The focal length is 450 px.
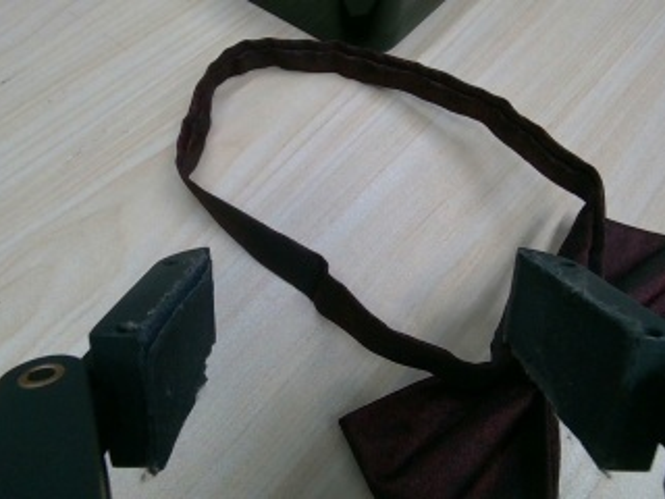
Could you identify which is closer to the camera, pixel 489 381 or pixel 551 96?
pixel 489 381

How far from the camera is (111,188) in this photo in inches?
6.61

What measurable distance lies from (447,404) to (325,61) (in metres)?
0.143

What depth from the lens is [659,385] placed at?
0.215 ft

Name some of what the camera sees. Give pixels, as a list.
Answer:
- dark maroon bow tie [464, 437]

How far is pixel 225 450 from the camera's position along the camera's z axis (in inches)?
5.04

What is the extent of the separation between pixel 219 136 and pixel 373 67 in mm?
69

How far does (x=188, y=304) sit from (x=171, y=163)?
107 mm

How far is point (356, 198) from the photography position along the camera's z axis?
0.166 meters

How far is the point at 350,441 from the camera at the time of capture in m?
0.126

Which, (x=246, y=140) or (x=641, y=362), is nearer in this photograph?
(x=641, y=362)

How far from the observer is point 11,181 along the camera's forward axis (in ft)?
0.554

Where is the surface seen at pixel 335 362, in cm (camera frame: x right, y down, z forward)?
(0.1, 3.5, 13.9)

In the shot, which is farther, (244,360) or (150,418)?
(244,360)

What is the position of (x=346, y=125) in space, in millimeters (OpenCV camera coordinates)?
(5, -50, 182)

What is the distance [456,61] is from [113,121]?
148mm

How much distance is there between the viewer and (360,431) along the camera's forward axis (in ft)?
0.413

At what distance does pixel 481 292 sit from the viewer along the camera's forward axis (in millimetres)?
150
